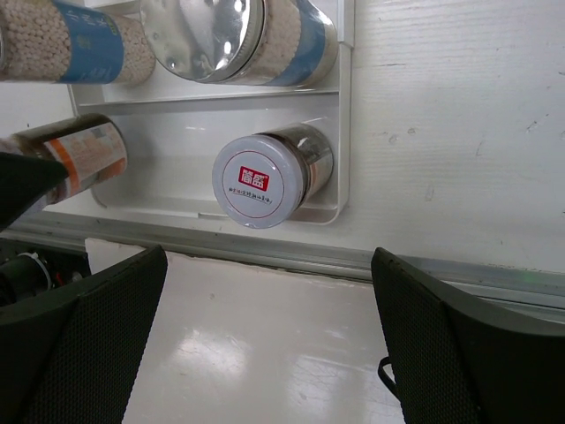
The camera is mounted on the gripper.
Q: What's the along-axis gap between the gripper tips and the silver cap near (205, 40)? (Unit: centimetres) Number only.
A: 6.9
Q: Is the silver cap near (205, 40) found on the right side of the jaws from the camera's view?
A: No
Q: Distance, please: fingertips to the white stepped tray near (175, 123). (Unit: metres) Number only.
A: 0.244
